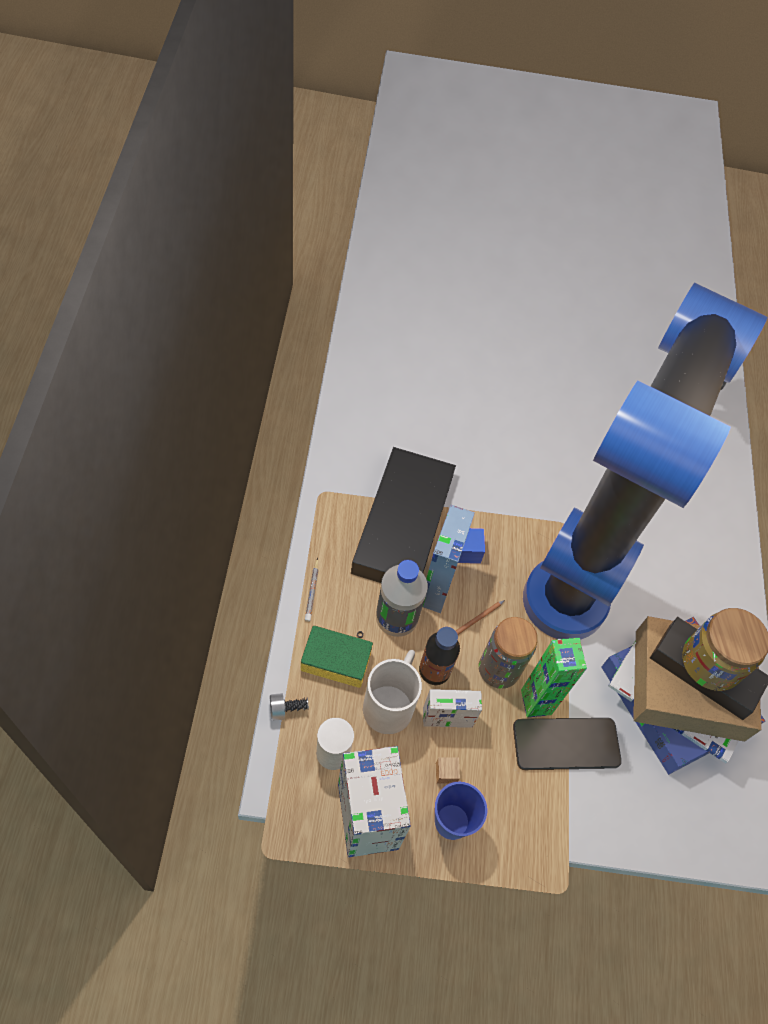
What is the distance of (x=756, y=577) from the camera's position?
1559mm

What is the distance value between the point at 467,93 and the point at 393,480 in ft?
3.560

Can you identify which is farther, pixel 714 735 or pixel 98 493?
pixel 714 735

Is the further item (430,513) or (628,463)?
(430,513)

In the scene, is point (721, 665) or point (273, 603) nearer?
point (721, 665)

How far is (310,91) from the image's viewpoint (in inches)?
132.62

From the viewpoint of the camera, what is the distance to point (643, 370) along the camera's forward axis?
1.763 metres

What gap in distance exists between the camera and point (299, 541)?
1.520m

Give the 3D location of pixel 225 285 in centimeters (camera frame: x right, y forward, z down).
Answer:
(-30.5, 180.9, -43.6)

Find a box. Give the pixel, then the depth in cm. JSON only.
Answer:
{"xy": [452, 708], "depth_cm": 131.6}

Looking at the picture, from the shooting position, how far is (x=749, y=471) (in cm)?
166.7

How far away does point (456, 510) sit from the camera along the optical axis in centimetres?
136.3

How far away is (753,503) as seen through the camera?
1633 millimetres

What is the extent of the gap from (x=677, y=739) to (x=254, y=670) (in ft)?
3.843

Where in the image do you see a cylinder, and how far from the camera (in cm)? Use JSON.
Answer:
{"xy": [333, 742], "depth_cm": 127.5}

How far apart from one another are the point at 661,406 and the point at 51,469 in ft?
2.146

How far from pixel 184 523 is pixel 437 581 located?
582 millimetres

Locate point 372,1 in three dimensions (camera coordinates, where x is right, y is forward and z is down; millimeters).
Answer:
(-37, 3056, -1659)

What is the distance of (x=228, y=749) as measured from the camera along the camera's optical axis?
7.115 ft
